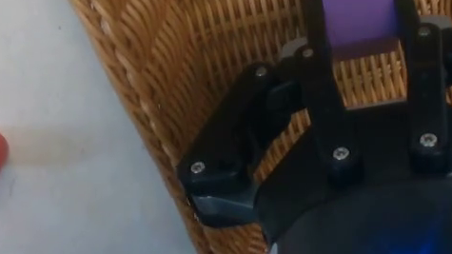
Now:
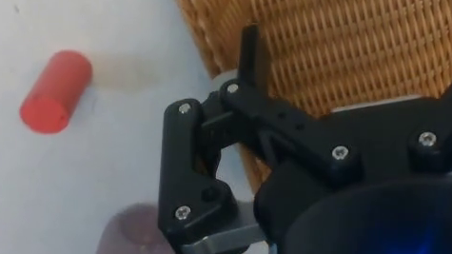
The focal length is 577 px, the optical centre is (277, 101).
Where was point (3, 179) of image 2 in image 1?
out of view
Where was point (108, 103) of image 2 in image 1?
[30, 184]
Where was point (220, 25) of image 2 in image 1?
[169, 102]
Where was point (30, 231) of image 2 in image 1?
out of view
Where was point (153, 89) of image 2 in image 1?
[87, 166]
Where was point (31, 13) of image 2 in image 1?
out of view
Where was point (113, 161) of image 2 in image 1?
[40, 249]
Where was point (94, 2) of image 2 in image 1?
[6, 68]
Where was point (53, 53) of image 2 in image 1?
out of view
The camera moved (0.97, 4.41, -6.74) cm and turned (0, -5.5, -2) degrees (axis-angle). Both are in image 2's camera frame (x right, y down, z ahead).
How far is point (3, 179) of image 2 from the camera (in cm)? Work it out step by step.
Match in image 1: out of view, so can't triangulate
Estimated depth: about 46.7 cm
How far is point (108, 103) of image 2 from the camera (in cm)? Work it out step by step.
Match in image 1: (30, 184)
Lens distortion: small
Without the rotation = (30, 184) rotated by (0, 5.5, 2) degrees = (91, 174)
Parallax in y = 174 - 103 = 71 px
Pixels from centre = 174 - 101 = 73 px
Depth = (focal length * move down - pixels from centre * move ahead) / parallax = (577 * 4.41 - 73 * (-6.74)) / 71 = (2544.57 - (-492.02)) / 71 = 3036.59 / 71 = 42.8 cm
